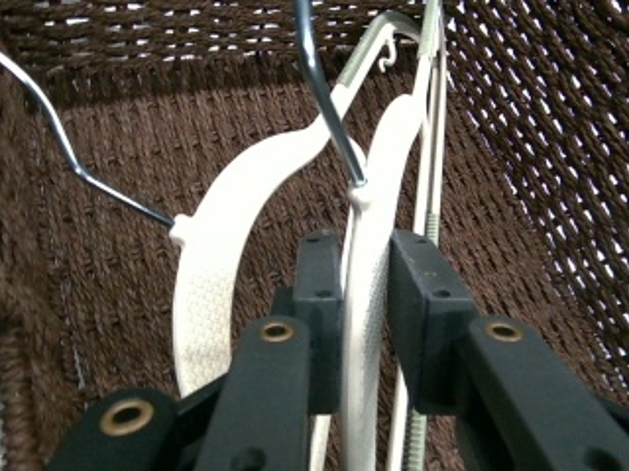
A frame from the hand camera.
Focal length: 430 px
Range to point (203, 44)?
23.2 centimetres
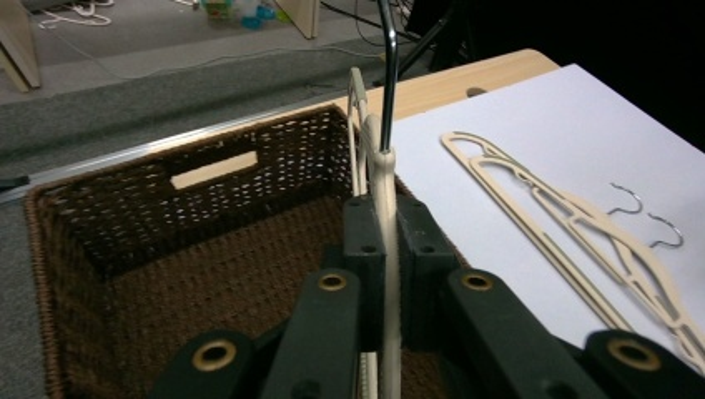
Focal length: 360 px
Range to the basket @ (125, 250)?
34.6 centimetres
